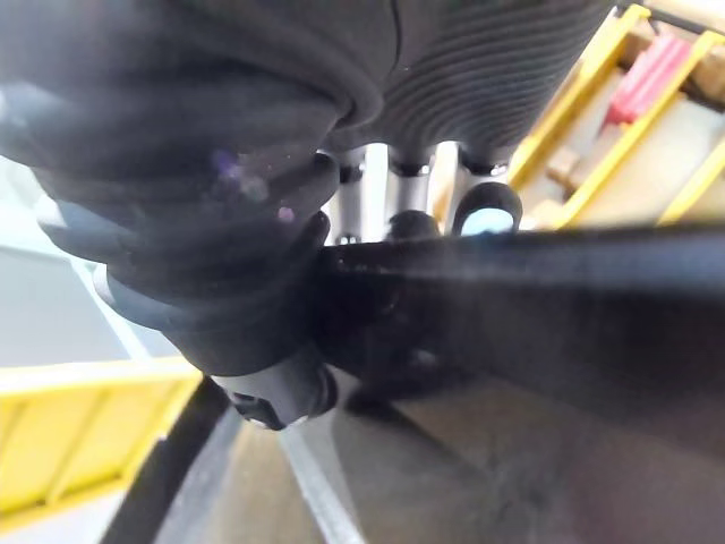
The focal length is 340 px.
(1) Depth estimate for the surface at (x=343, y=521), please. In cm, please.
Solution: roughly 9.9 centimeters
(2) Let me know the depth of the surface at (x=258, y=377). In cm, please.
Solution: roughly 7.8 centimeters
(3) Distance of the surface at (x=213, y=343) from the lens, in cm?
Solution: roughly 6.9 centimeters
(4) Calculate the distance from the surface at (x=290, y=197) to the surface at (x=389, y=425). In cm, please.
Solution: roughly 6.1 centimeters
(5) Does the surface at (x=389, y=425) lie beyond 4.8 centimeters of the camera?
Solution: yes
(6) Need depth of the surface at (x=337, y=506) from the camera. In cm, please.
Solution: roughly 10.0 centimeters
